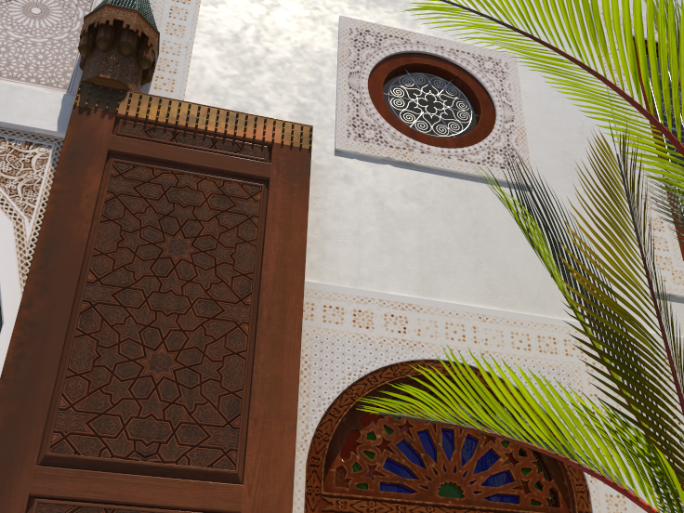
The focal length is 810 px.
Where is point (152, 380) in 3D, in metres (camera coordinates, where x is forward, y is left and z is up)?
(1.64, 0.38, -0.25)

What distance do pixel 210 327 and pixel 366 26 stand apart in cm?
123

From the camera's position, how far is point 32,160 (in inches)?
77.7

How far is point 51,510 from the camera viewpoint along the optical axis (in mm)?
1434

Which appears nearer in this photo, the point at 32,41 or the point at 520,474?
the point at 520,474

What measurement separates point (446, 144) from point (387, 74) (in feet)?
0.96

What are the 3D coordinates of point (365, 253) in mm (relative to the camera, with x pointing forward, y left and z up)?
(2038, -59, 7)

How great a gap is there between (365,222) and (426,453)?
64 cm

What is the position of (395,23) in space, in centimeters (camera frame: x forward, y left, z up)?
(261, -17, 71)

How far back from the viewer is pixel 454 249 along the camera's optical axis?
2.11 m

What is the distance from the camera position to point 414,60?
8.30ft

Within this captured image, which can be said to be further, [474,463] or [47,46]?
[47,46]

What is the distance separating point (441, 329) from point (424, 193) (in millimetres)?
433

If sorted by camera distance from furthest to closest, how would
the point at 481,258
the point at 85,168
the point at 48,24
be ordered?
1. the point at 48,24
2. the point at 481,258
3. the point at 85,168

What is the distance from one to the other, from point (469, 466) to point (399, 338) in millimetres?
341

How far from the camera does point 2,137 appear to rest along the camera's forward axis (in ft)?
6.55

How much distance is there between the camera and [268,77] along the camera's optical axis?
7.67ft

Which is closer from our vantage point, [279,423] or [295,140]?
[279,423]

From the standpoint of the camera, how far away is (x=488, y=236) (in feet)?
7.11

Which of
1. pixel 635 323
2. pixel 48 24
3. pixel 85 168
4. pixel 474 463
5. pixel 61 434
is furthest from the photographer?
pixel 48 24

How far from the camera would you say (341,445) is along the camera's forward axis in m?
1.72

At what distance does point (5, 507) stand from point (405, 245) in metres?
1.11

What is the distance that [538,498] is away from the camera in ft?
5.72
